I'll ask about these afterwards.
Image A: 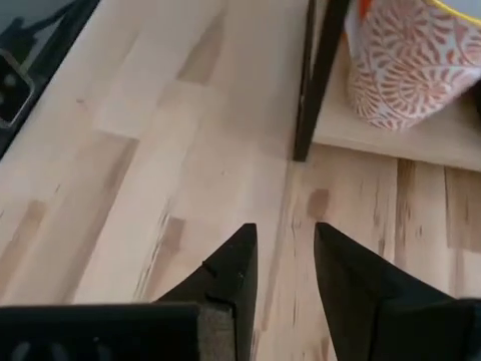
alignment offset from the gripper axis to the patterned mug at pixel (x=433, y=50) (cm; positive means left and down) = (-8, -6)
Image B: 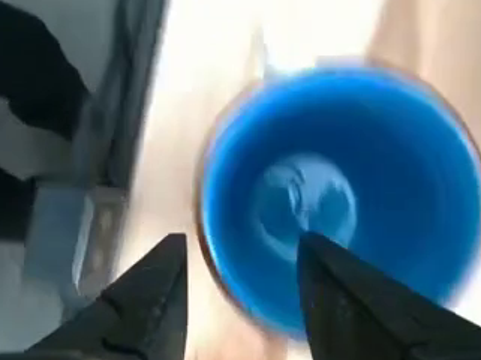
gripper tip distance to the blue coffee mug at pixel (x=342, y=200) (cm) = 13
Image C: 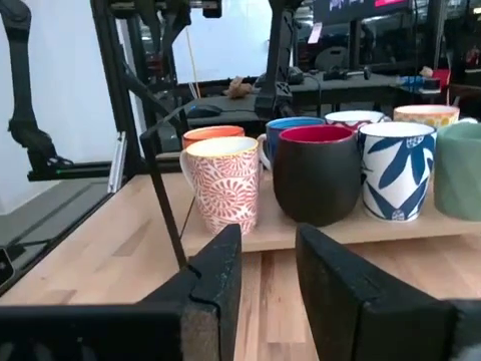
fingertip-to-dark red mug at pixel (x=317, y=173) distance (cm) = 25
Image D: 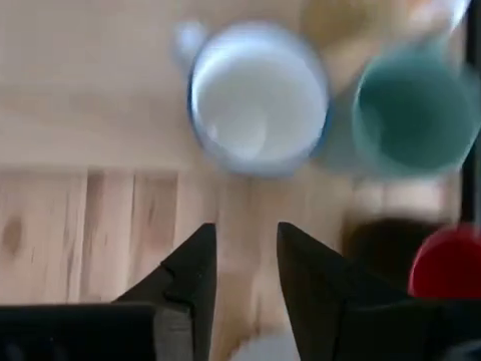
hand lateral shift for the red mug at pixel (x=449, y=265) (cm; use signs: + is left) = -19
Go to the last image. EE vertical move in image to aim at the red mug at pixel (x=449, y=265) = down
